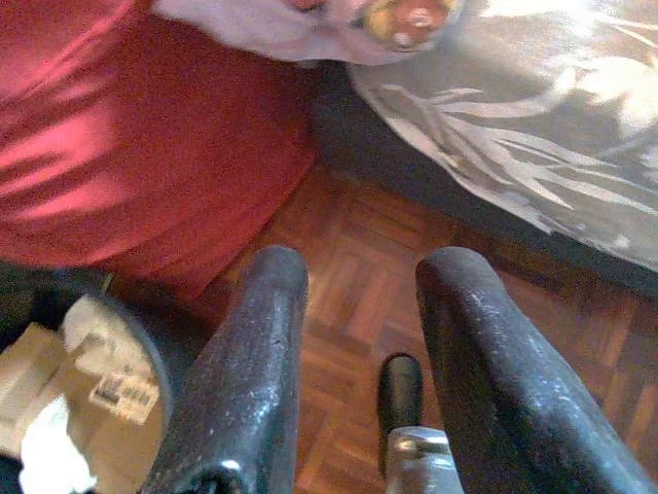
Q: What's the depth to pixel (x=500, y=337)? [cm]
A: I'd say 6.4cm.
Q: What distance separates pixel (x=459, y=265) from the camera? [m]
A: Pixel (x=459, y=265) sits about 0.088m away.
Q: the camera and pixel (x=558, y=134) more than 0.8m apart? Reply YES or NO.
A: NO
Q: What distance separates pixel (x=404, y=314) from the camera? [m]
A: Around 0.696m.
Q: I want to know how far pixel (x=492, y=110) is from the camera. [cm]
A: Depth: 37.1cm.
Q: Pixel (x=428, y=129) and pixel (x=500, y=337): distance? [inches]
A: Around 16.4in, point to point.
